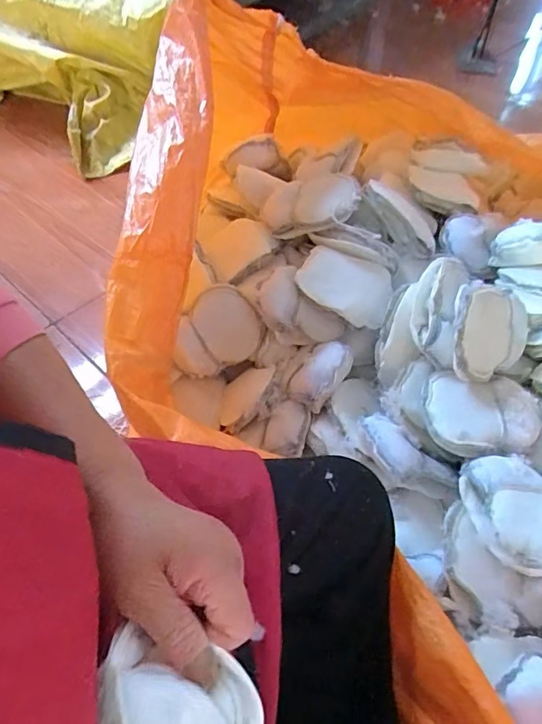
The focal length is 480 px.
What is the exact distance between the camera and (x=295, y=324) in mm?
833

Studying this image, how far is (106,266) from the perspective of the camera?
121.5cm

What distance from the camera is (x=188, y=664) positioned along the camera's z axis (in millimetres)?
242

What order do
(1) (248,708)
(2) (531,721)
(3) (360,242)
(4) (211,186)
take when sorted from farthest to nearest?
(4) (211,186), (3) (360,242), (2) (531,721), (1) (248,708)

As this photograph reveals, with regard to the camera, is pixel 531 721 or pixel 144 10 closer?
pixel 531 721

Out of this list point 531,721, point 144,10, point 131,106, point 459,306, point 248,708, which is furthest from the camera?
point 131,106

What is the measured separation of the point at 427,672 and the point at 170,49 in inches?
34.67

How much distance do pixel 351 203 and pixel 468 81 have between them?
1.519m

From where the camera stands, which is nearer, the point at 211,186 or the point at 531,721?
the point at 531,721

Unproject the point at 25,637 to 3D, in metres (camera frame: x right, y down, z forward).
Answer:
(-0.092, 0.103, 0.180)

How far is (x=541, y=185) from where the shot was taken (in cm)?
103.7

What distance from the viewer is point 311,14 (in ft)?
6.630

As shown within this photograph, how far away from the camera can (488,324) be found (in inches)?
27.42

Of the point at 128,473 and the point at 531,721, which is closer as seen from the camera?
the point at 128,473

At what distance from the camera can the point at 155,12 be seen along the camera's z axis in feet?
4.282

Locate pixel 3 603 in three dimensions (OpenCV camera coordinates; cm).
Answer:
(-9.9, 8.9, 17.8)

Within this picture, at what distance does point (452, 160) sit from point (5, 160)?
52.48 inches

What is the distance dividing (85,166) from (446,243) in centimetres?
106.3

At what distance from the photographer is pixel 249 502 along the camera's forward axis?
463 mm

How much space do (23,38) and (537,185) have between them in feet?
4.589

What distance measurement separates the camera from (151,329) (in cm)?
66.8

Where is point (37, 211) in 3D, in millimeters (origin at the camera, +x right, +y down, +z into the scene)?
(-653, -422, 1343)

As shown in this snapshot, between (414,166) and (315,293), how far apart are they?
0.476 metres
